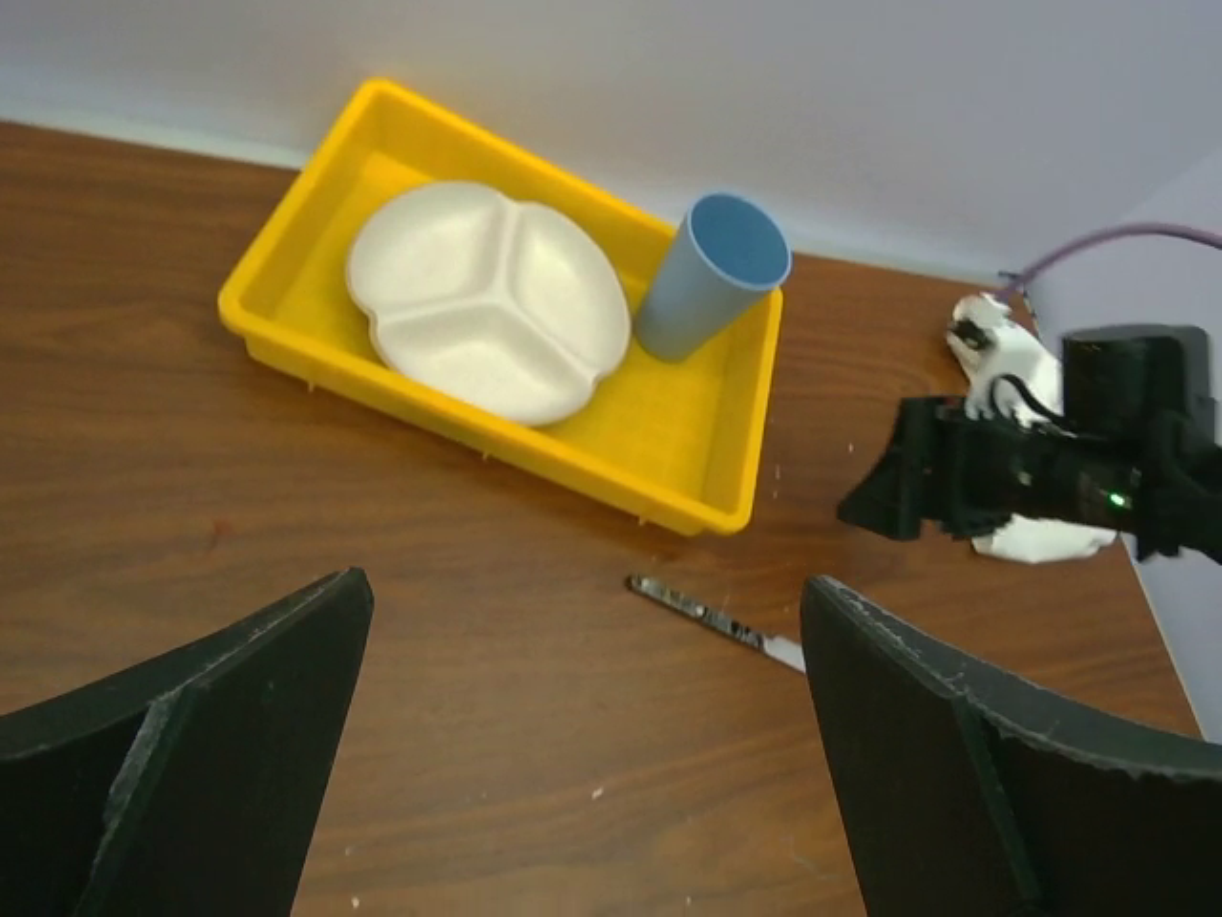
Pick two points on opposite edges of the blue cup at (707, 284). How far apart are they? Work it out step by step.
Physical size ≈ 7.1 cm
Opposite edges: (674, 241), (734, 318)
Apparent size = √((734 − 674)² + (318 − 241)²) = 98 px
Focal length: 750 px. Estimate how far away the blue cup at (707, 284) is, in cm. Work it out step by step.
Depth = focal length × physical size / apparent size = 750 × 7.1 / 98 = 54.3 cm
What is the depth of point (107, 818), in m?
0.072
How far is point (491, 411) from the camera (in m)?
0.523
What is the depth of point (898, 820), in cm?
9.6
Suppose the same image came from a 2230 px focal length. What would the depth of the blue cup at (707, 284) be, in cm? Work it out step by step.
Depth = focal length × physical size / apparent size = 2230 × 7.1 / 98 = 161.6 cm
